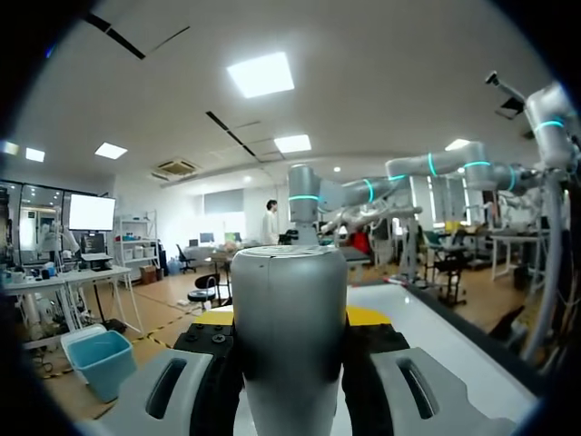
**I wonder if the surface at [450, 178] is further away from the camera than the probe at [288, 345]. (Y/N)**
Y

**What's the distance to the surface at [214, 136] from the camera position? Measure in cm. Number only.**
272

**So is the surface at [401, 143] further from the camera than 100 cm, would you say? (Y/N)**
Y

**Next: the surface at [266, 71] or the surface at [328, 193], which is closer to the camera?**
surface at [328, 193]

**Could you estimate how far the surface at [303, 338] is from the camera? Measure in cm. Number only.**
7

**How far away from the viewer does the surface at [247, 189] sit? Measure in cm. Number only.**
526

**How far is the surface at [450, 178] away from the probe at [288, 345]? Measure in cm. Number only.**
552

